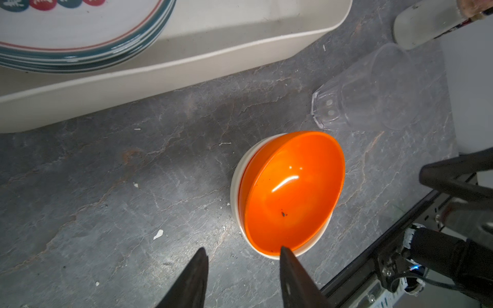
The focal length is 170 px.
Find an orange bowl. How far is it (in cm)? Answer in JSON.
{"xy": [291, 192], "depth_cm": 19.4}
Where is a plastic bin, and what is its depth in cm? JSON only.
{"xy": [160, 77], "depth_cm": 12.7}
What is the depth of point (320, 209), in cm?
18.8
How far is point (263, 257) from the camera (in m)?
0.229
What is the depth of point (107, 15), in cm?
14.0
